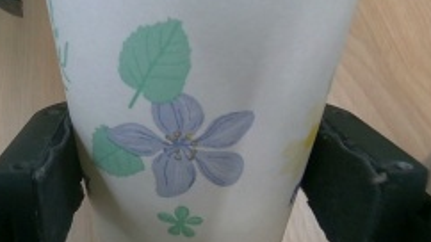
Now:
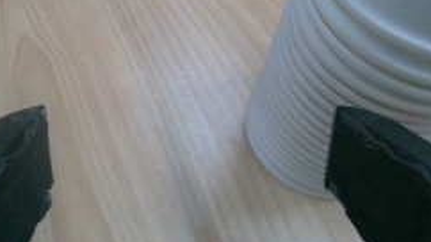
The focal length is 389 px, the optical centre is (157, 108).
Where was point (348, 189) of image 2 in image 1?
on the gripper
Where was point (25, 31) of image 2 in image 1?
hidden
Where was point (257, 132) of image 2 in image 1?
hidden
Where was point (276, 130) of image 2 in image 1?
out of view
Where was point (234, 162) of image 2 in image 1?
out of view
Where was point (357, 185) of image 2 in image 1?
on the gripper
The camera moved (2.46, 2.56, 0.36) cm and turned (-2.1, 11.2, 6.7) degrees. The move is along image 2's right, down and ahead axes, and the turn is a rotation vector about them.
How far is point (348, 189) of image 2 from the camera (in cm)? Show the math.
In image 1: it moves with the camera, so can't triangulate
Estimated depth ≈ 8.8 cm
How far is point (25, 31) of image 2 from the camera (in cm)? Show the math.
In image 1: hidden, so can't triangulate
Estimated depth ≈ 22.4 cm
